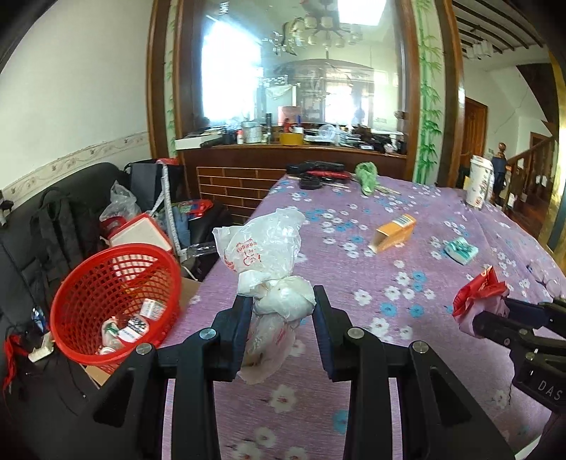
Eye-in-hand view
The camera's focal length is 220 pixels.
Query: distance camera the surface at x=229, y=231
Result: Approximately 0.113m
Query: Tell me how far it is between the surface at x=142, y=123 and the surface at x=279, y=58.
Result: Approximately 1.087m
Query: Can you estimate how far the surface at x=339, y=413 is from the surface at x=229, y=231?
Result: Approximately 0.170m
